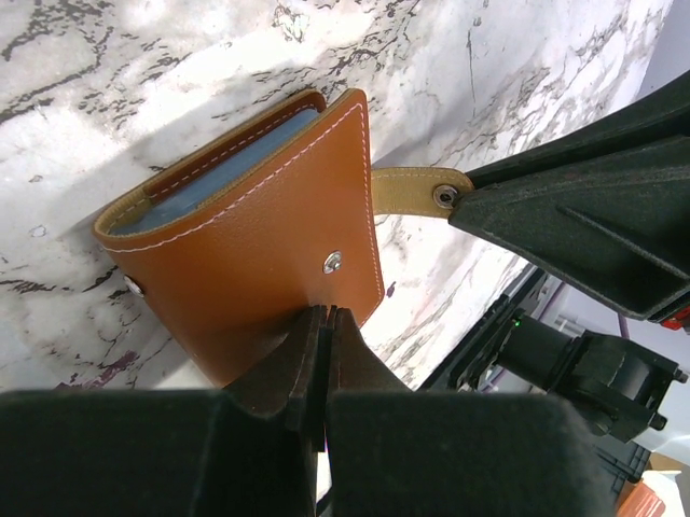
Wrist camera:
[request] The surface at <608, 30> — depth?
[reply] 31.0 centimeters
[request] Depth reading at the surface at <661, 131>?
[reply] 13.7 centimeters
[request] What is the Euclidean distance between the surface at <433, 332> and the surface at <608, 30>?
[reply] 25.9 centimeters
[request] Could you estimate how far the surface at <60, 227> is from the camera?
[reply] 9.2 centimeters
